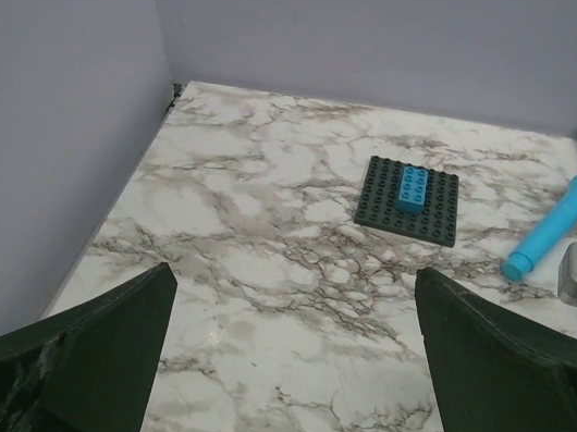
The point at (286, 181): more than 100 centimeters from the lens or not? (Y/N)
N
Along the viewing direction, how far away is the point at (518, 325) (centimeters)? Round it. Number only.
9
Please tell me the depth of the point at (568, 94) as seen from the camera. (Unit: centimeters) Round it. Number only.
64
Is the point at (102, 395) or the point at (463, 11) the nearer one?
point at (102, 395)
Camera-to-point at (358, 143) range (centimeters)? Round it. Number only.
65
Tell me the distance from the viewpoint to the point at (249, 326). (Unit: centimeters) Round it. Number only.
44
